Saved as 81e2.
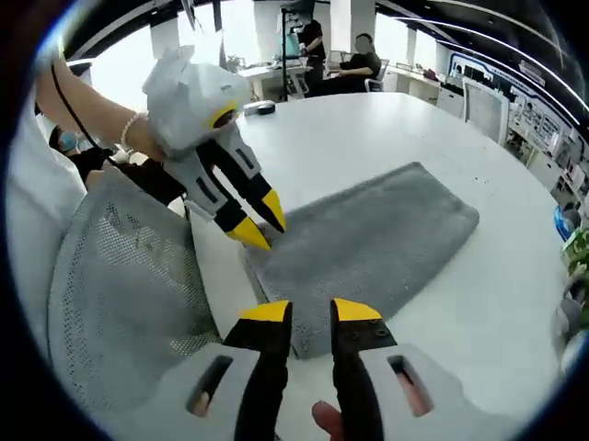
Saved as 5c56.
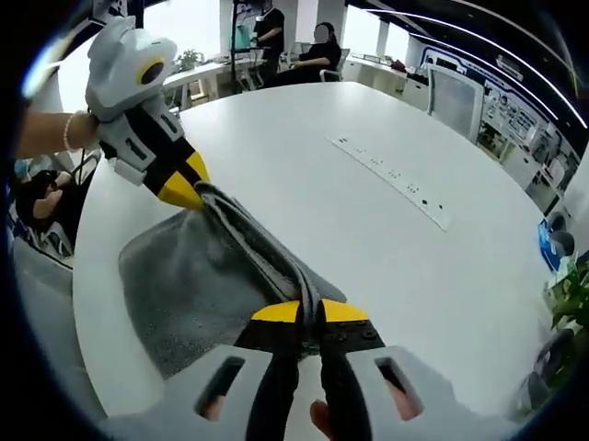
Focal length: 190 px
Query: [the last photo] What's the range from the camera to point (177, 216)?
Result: Roughly 20.8 centimeters from the viewpoint.
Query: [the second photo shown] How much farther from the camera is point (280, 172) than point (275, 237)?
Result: Roughly 7.3 centimeters farther from the camera.
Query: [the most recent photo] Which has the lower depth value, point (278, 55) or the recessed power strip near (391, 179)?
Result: The recessed power strip near (391, 179), I think.
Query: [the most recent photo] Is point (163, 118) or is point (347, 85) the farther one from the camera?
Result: My answer is point (347, 85).
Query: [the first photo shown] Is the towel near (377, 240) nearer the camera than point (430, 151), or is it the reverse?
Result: It's the towel near (377, 240).
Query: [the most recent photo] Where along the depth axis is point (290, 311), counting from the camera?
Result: It's roughly 9.5 centimeters from the lens.
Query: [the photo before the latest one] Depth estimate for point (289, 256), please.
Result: Its depth is about 23.1 centimeters.
